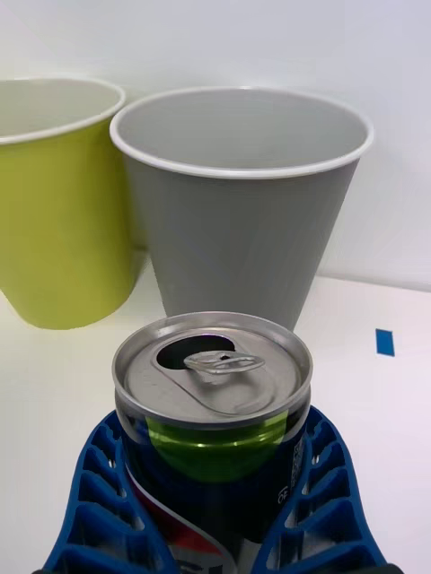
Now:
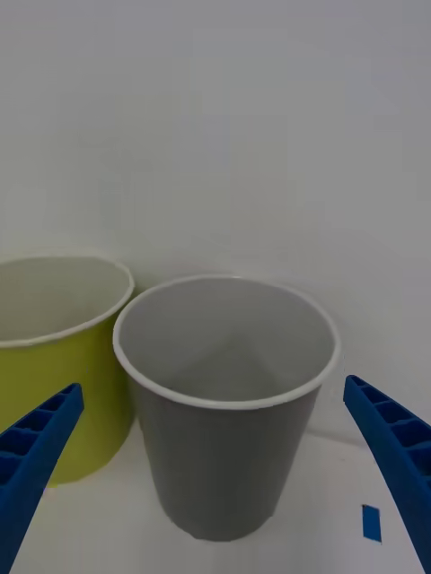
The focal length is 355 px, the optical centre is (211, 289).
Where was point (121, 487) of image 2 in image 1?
[133, 332]
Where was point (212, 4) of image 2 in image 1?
out of view
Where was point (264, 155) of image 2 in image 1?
out of view
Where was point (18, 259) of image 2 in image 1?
out of view
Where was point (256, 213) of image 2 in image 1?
out of view
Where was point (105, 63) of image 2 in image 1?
out of view
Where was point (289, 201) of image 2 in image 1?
out of view
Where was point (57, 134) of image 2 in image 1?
out of view
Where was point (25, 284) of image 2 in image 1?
out of view
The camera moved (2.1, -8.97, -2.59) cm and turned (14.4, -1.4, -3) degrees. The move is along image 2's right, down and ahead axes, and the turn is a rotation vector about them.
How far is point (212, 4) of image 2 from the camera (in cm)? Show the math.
Same point in image 1: out of view, so can't triangulate
Depth by eye ≈ 31.3 cm
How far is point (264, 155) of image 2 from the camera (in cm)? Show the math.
Same point in image 1: out of view, so can't triangulate
Depth by eye ≈ 34.9 cm
